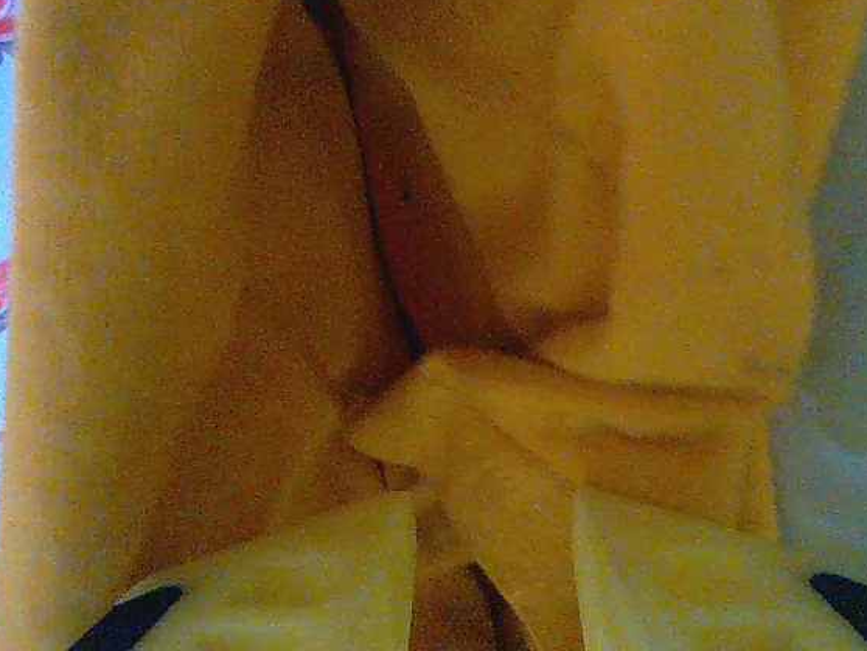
- What horizontal-and-vertical displacement aligns the gripper with the cloth near <642, 238>, in metres?
= 0.016 right; 0.048 up
